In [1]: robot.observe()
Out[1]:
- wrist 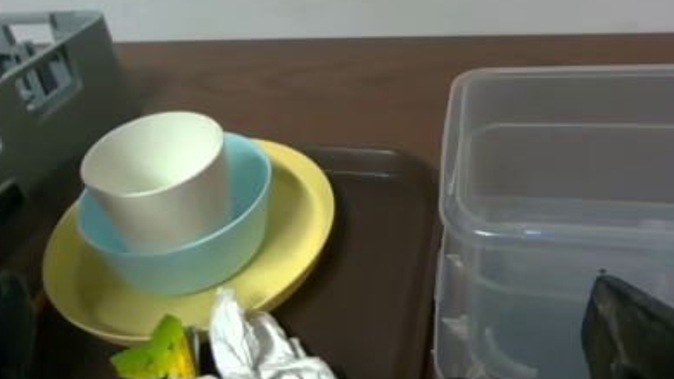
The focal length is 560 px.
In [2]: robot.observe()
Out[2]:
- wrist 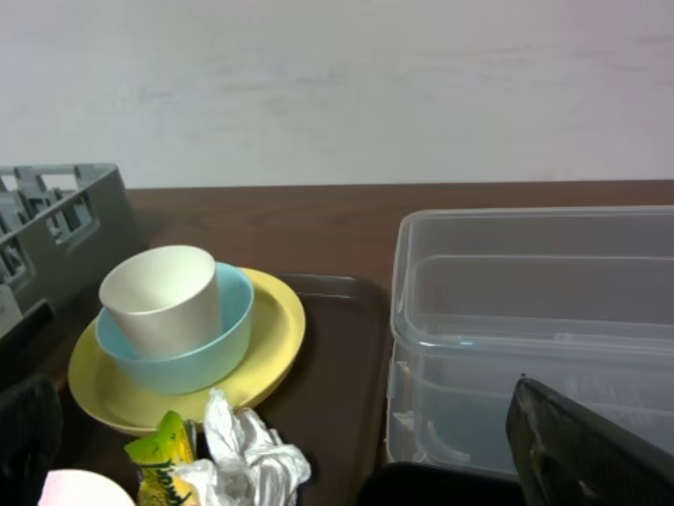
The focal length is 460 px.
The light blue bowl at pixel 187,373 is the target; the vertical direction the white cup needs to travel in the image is down.
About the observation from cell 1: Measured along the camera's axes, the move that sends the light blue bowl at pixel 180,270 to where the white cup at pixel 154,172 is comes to 0.7 inches to the left, 2.0 inches up and 0.7 inches forward.
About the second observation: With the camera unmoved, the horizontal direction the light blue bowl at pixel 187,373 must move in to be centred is right.
